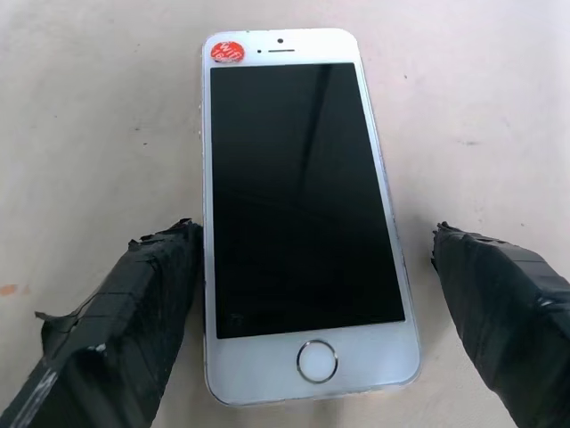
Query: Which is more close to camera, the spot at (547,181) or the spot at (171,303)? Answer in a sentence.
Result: Between the spot at (171,303) and the spot at (547,181), the nearer to the camera turns out to be the spot at (171,303).
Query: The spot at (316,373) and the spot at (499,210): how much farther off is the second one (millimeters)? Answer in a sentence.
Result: The depth gap between the spot at (316,373) and the farther spot at (499,210) is 29 mm.
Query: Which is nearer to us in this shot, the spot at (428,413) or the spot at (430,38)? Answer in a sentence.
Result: Between the spot at (428,413) and the spot at (430,38), the one closer to the camera is the spot at (428,413).
